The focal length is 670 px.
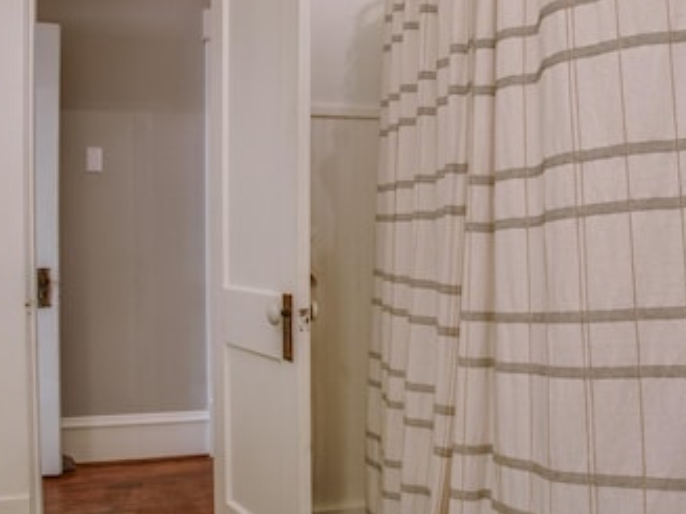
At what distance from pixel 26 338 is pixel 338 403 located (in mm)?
993

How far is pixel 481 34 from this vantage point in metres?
1.24

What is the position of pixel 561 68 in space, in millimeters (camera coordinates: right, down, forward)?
(345, -298, 1021)

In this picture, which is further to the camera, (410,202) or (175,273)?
(175,273)

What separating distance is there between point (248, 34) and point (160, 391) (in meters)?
2.09

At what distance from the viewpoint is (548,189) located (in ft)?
3.45

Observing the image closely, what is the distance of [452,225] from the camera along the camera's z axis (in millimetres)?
1373

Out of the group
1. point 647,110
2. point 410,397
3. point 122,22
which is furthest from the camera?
point 122,22

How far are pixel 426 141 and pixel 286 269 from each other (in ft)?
1.62

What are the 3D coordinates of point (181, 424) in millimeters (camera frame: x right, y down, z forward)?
(-782, 824, 3485)

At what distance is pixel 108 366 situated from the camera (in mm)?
3464

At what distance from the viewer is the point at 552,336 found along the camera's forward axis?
41.1 inches

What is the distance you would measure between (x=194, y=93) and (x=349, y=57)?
1.41 metres

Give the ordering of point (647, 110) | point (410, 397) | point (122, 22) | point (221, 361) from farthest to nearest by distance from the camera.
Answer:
point (122, 22), point (221, 361), point (410, 397), point (647, 110)

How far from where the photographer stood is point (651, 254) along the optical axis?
95 cm

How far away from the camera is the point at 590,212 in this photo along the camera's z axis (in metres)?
1.00

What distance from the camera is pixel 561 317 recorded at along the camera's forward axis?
1.03m

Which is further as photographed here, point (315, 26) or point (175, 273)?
point (175, 273)

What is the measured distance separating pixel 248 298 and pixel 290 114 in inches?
21.6

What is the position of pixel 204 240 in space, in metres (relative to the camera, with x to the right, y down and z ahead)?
(-0.69, -0.09, 3.52)

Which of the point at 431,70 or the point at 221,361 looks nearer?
the point at 431,70

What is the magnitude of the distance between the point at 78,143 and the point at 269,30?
1.89 metres

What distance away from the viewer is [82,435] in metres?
3.42
